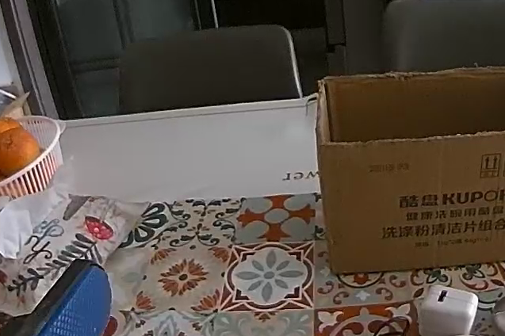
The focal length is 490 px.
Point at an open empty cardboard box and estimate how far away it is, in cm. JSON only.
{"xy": [444, 173], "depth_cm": 40.6}
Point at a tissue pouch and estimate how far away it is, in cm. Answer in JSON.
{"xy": [55, 245], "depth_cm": 45.5}
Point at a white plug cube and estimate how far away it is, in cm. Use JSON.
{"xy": [448, 312], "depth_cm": 36.5}
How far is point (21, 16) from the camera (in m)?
1.680
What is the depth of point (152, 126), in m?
0.842
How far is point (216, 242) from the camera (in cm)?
54.1
